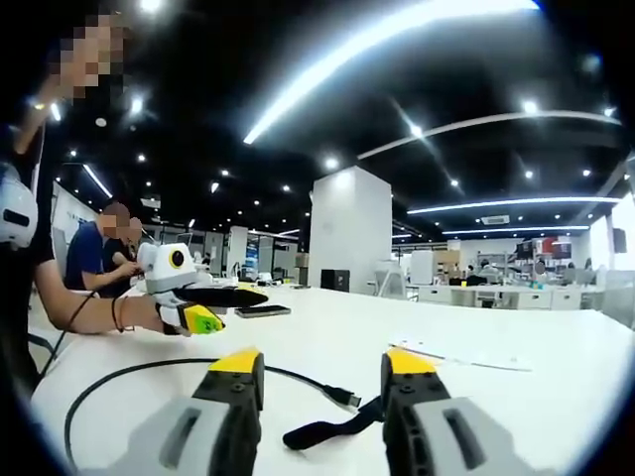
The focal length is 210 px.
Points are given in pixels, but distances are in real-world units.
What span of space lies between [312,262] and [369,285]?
0.97 m

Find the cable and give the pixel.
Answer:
[129,370]

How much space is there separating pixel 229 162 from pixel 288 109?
5.393ft

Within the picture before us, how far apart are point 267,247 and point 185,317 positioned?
4948 millimetres

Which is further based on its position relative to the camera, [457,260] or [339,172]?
[339,172]

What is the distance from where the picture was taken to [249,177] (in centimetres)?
376.9

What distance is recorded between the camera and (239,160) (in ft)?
10.42

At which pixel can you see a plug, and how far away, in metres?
[342,397], 0.184 metres

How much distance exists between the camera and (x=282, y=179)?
12.701 feet

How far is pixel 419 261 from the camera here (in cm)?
219.6

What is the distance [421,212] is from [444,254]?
9.126ft

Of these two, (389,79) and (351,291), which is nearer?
(389,79)

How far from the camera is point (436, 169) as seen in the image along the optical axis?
119.14 inches

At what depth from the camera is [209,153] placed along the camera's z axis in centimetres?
289.0

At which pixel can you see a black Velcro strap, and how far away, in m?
(327, 429), 0.122 m

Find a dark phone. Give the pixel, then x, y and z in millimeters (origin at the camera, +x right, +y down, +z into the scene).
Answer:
[263,310], at (-160, 164, 565)

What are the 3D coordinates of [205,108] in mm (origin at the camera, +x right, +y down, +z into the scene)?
(-1452, -1851, 1894)

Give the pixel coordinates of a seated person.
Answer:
(99, 253)

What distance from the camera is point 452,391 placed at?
0.18 metres

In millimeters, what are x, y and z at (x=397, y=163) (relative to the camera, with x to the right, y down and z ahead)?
(1305, -1517, 3109)

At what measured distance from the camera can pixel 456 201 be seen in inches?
156.14

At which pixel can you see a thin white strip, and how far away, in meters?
[456,355], 0.278 meters

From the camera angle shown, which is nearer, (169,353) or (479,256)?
(169,353)
